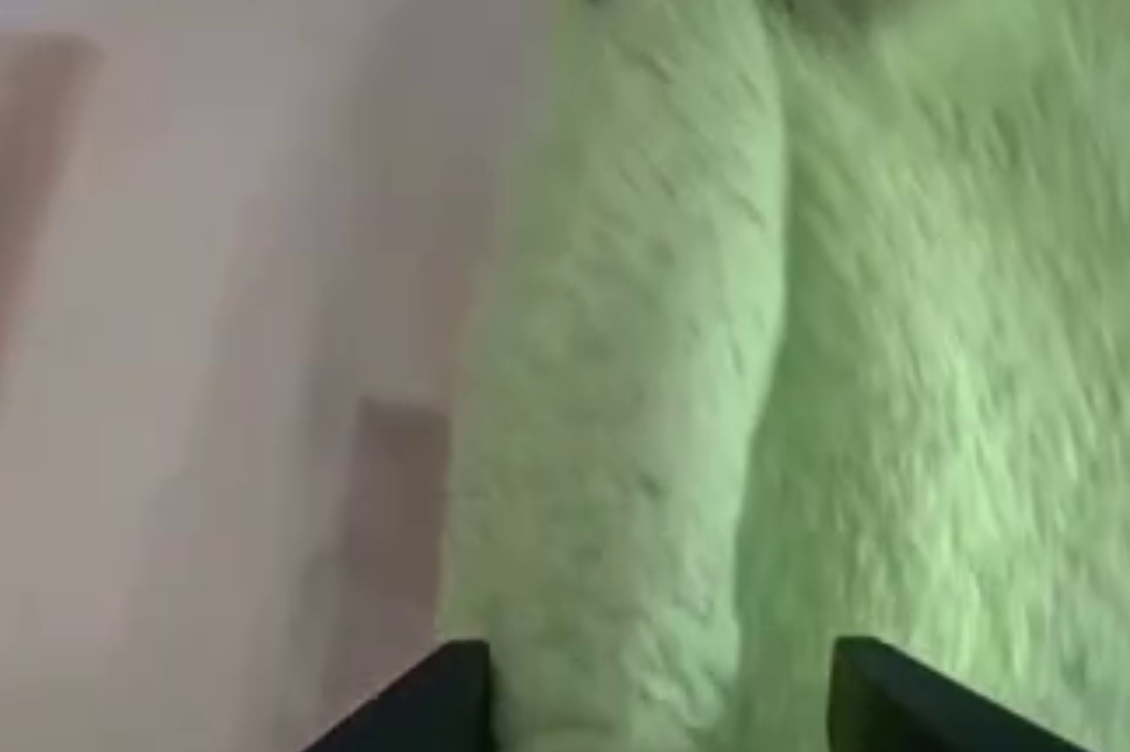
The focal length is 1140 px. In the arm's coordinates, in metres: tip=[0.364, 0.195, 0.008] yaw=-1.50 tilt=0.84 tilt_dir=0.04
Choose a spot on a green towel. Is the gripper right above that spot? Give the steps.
Green towel: at (1072, 330)
Going straight down, the gripper lands at: (671, 685)
Error right in the image ≈ 0.056 m
Error up in the image ≈ 0.052 m
Image right, in the arm's axes = (cos(yaw), sin(yaw)) = (cos(-1.50), sin(-1.50)) = (0.071, -0.997)
Image up, in the arm's axes = (-sin(yaw), cos(yaw)) = (0.997, 0.071)
Move = error right × image right + error up × image up = 0.056 × (0.071, -0.997) + 0.052 × (0.997, 0.071) = (0.056, -0.052) m
New position = tip + move = (0.364, 0.195) + (0.056, -0.052) = (0.420, 0.143) m
Length of the move = √(0.056² + (-0.052)²) = 0.076 m
Lined up (within 0.02 m)? 0.076 ≥ 0.02, so no
